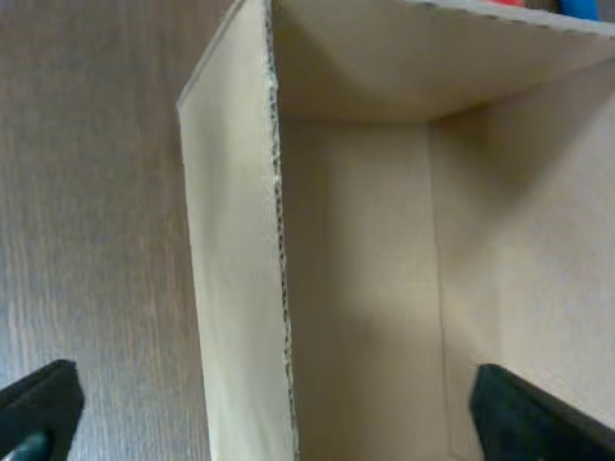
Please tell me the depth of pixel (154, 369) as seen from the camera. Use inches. 7 inches
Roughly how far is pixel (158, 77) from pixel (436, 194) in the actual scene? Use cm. 15 centimetres
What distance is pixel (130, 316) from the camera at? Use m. 0.18 metres
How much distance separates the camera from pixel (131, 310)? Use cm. 18 centimetres
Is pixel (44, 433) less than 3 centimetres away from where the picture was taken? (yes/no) no
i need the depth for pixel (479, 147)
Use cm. 20 centimetres
